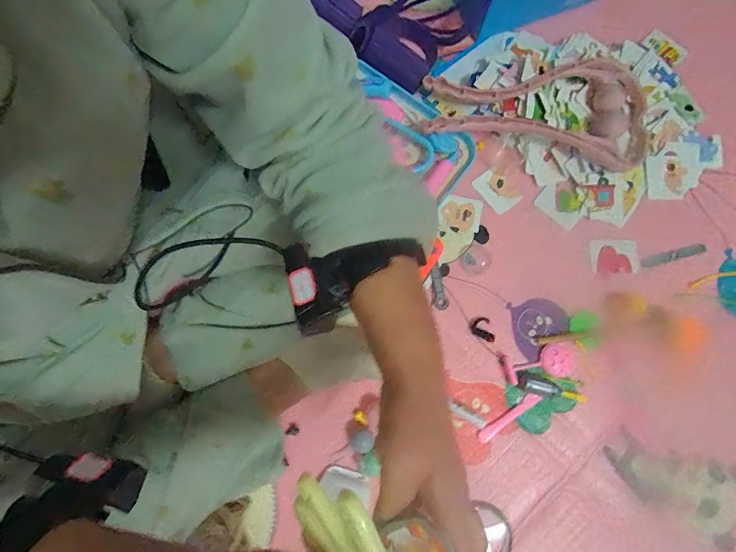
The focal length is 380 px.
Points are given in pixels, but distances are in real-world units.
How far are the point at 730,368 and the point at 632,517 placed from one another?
247 millimetres

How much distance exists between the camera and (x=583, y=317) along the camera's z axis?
530 mm

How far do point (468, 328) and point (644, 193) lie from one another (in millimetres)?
346

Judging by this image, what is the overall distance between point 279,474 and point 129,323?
25.4 centimetres

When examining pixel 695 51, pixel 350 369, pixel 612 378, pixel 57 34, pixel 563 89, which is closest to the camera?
pixel 57 34

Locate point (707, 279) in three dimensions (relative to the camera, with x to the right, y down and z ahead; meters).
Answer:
(0.491, 0.005, 0.550)

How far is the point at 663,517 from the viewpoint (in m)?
0.483

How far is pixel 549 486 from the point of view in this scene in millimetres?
500

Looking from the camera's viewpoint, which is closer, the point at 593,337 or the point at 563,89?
the point at 593,337

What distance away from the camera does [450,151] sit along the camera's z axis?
577mm

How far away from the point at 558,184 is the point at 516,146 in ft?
0.284

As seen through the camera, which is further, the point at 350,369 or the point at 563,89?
the point at 563,89

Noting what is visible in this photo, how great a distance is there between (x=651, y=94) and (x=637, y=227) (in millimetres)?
233

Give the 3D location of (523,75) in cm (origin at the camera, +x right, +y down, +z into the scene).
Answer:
(24.0, -30.8, 58.5)

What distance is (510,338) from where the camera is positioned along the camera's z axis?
0.534 meters

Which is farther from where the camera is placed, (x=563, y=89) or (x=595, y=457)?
(x=563, y=89)

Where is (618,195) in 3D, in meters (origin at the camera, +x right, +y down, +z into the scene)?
(0.374, -0.120, 0.568)

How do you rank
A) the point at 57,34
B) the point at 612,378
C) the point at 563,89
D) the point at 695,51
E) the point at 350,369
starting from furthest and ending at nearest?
the point at 695,51, the point at 563,89, the point at 612,378, the point at 350,369, the point at 57,34

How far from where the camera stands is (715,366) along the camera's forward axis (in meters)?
0.523

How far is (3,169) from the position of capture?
162mm

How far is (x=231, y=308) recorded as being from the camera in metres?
0.458

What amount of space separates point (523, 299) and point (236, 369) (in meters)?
0.395

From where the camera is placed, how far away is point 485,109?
0.608 metres
